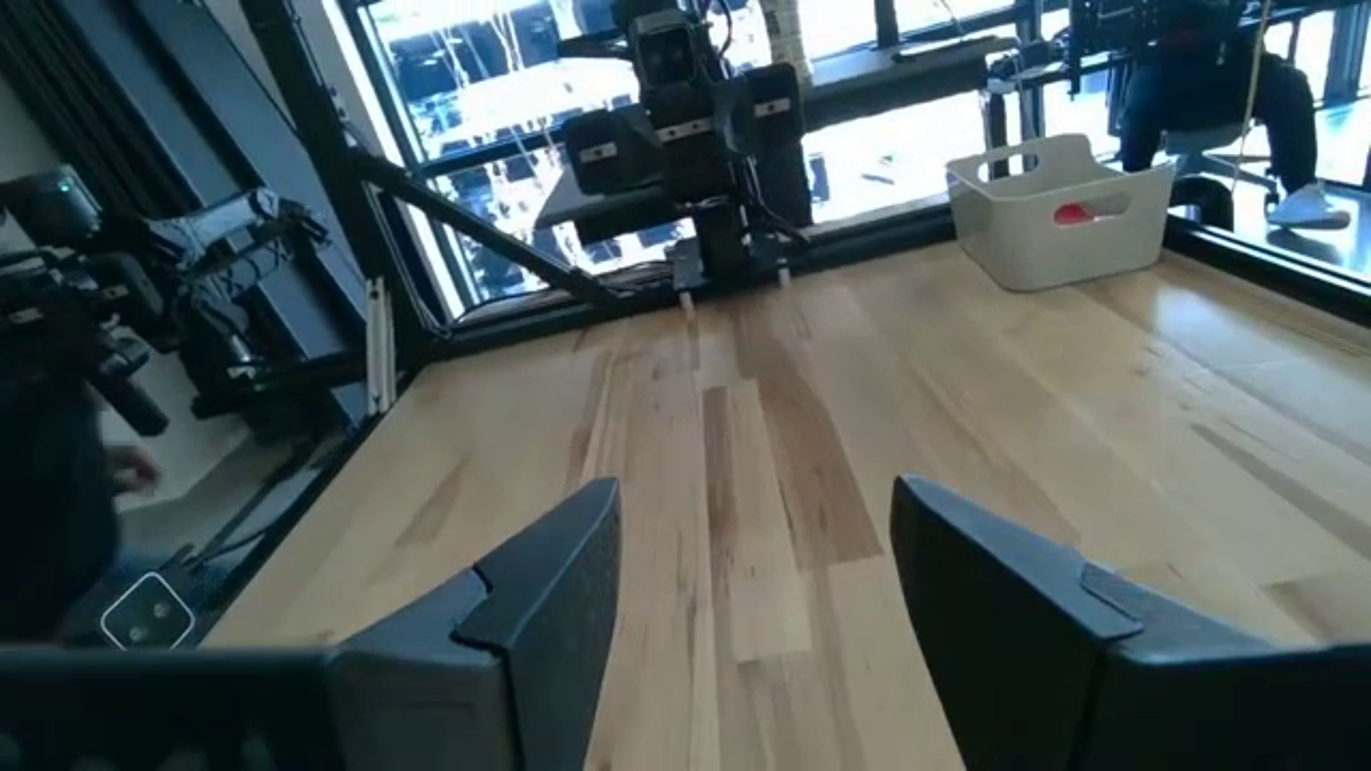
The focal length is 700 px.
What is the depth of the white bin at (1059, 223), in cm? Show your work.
True span: about 17.3 cm
Edge pixels: (958, 231), (1170, 187)
Apparent span = sqrt((1170 - 958)^2 + (231 - 187)^2) = 217 px
Depth = focal length * true span / apparent span = 700 * 17.3 / 217 = 55.8 cm
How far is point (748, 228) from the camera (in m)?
0.734
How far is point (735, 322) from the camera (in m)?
0.662
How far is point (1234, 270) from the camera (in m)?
0.506
